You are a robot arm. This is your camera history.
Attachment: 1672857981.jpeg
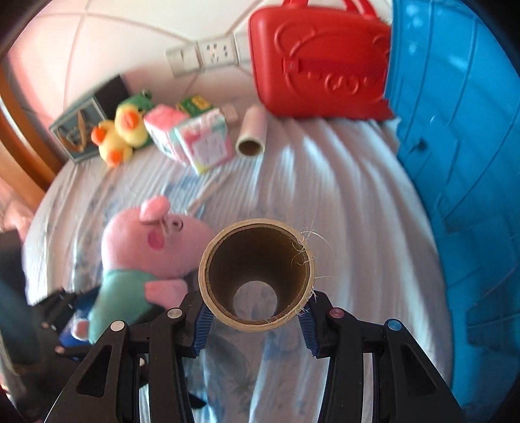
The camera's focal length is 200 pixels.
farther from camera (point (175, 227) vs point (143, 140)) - point (143, 140)
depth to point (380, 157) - 27.5 cm
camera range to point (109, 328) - 6.0 cm
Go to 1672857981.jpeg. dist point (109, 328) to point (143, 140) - 41.6 cm
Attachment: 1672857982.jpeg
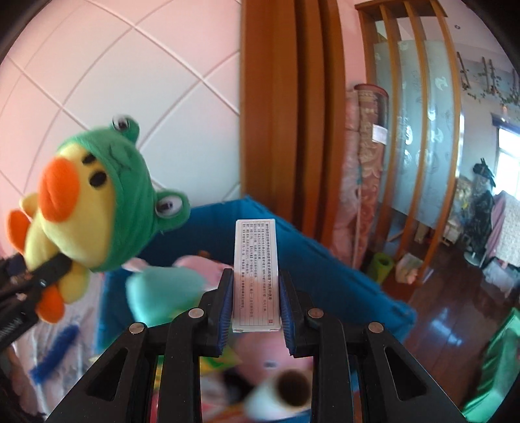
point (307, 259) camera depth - 38.8 cm
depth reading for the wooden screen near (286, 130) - 68.8 cm
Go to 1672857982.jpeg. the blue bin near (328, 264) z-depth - 33.7 cm
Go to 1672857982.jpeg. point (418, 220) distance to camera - 91.6 cm
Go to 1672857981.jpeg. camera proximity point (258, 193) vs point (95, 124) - point (258, 193)
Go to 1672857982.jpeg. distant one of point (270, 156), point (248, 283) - point (270, 156)
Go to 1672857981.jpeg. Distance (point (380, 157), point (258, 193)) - 21.4 cm
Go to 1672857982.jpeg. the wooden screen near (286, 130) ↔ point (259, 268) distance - 68.9 cm
